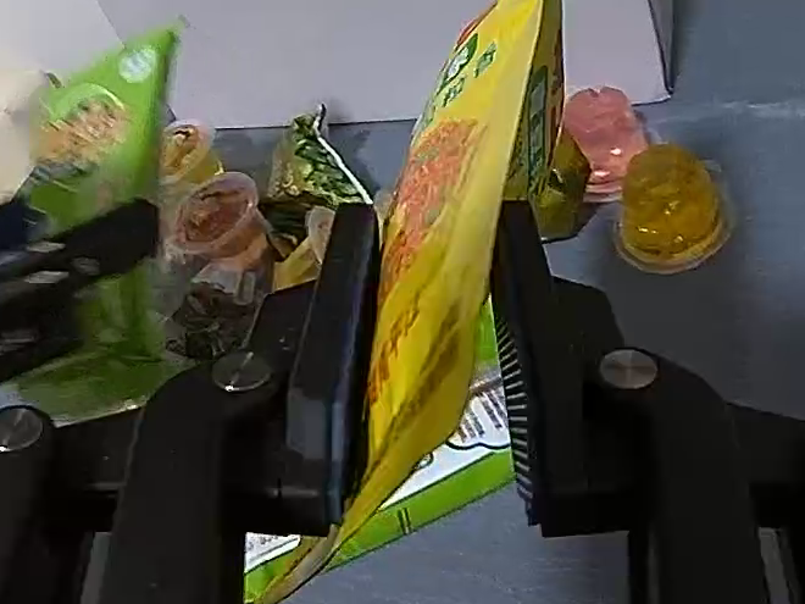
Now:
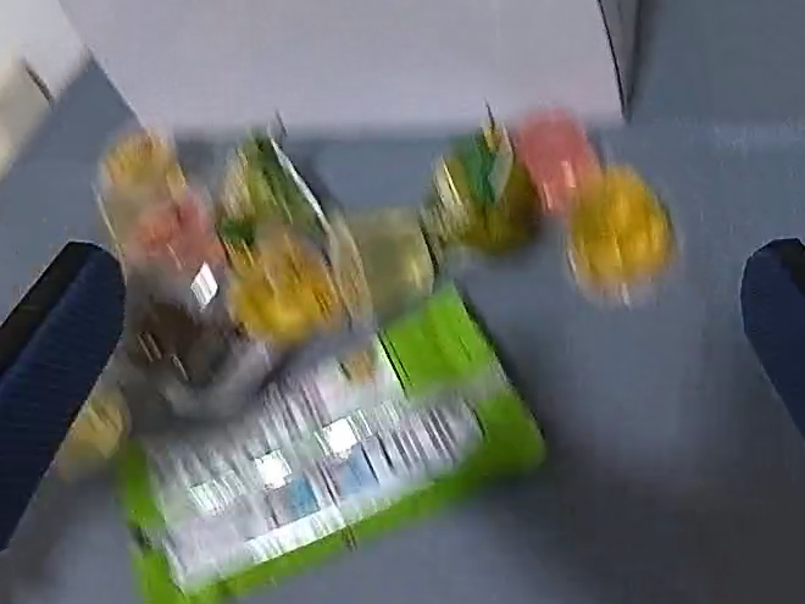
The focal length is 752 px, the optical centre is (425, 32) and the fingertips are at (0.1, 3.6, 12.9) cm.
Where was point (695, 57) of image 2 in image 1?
[734, 36]
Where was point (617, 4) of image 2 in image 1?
out of view
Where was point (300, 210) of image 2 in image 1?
[347, 196]
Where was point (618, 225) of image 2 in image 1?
[669, 193]
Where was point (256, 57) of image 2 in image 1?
[296, 47]
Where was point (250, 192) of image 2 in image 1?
[294, 178]
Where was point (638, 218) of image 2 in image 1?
[687, 187]
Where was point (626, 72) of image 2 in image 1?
[668, 51]
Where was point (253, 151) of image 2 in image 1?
[296, 140]
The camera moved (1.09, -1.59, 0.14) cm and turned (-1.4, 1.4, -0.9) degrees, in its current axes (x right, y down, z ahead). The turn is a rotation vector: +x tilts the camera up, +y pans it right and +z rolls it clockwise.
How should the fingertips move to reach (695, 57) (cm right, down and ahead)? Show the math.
Same point in image 1: (734, 36)
Lens distortion: large, but it mostly cancels out here
With the camera's turn undone = (734, 36) rotated by (1.4, -1.4, 0.9) degrees = (713, 22)
Disparity in y = 22 - 57 = -35 px
Pixels from centre = 22 - 32 = -10 px
Depth = (focal length · move down - pixels from centre · move ahead) / disparity = (752 · (-1.59) - (-10) · 0.14) / (-35) = (-1195.68 - (-1.4)) / (-35) = -1194.28 / (-35) = 34.1 cm
Right of the camera ≈ 12.8 cm
Down from the camera ≈ 1.2 cm
From the fingertips = (right, down, depth) - fingertips = (12.8, 1.2, 34.1) - (0.1, 3.6, 12.9) = (12.7, -2.4, 21.2) cm
Between the fingers? no
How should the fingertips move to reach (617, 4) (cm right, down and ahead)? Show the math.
Same point in image 1: out of view, so can't triangulate
Depth ≈ 31.5 cm
Right of the camera ≈ 8.2 cm
Down from the camera ≈ -1.2 cm
From the fingertips = (right, down, depth) - fingertips = (8.2, -1.2, 31.5) - (0.1, 3.6, 12.9) = (8.1, -4.8, 18.6) cm
Between the fingers? no
